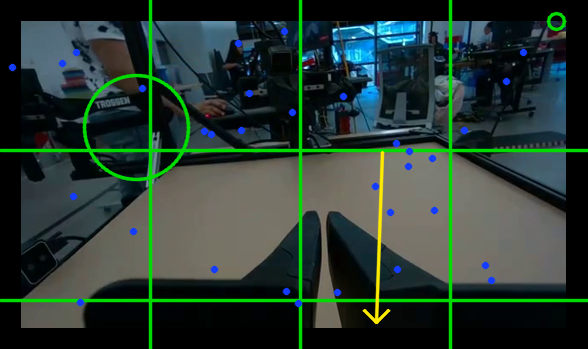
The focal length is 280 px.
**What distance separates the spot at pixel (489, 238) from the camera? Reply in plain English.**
The depth of the spot at pixel (489, 238) is 352 mm.

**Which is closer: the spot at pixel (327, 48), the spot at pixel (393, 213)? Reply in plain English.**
In this photo, of the spot at pixel (327, 48) and the spot at pixel (393, 213), the one closer to the camera is the spot at pixel (393, 213).

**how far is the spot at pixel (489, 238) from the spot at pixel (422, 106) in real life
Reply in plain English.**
In the real scene, the spot at pixel (422, 106) and the spot at pixel (489, 238) are separated by 2152 mm, point to point.

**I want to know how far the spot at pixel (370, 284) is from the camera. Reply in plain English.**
Seen from the camera, the spot at pixel (370, 284) lies at a depth of 64 mm.

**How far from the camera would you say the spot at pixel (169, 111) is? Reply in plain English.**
Relative to the camera, the spot at pixel (169, 111) sits at a depth of 737 mm.

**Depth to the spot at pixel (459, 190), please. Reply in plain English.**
The spot at pixel (459, 190) is at a depth of 479 mm.

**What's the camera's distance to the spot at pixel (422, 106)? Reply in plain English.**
The spot at pixel (422, 106) appears at a camera distance of 2248 mm.

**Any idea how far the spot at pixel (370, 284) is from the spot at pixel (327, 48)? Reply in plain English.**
Going straight from the spot at pixel (370, 284) to the spot at pixel (327, 48) covers 1236 mm.

